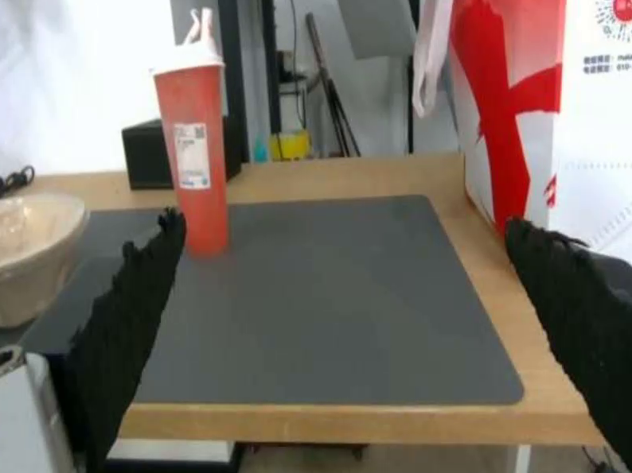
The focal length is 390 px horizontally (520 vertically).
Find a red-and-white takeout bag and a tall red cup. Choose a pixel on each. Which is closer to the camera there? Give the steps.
Red-and-white takeout bag: pixel (567, 75), depth: about 33.3 cm
Tall red cup: pixel (193, 152), depth: about 45.7 cm
Compare the depths: 33.3 < 45.7
Closer: red-and-white takeout bag
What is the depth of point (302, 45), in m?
3.014
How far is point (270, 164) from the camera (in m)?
0.890
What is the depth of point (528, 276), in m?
0.115
